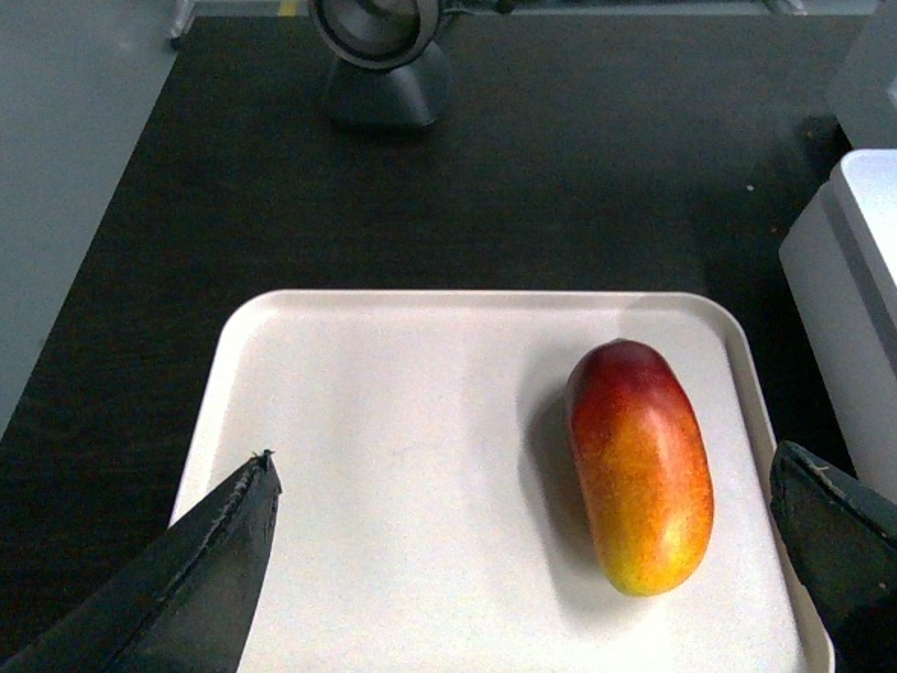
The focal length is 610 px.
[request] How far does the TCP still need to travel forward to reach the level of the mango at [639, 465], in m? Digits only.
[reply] 0.120
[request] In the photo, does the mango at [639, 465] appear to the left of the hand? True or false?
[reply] False.
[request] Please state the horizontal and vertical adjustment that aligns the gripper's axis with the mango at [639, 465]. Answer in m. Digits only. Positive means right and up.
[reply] (0.067, -0.110)
